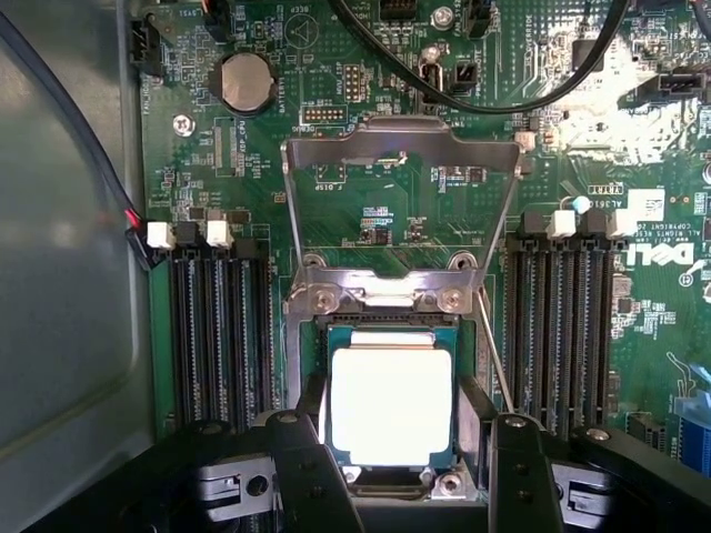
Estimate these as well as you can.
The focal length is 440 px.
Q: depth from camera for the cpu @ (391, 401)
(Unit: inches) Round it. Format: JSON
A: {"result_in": 6}
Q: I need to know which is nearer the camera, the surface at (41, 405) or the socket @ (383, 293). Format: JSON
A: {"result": "surface at (41, 405)"}
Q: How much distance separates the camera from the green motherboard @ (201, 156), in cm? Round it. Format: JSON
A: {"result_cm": 16}
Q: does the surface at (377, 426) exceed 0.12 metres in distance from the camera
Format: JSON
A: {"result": true}
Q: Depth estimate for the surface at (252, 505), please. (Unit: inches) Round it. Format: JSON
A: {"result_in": 4}
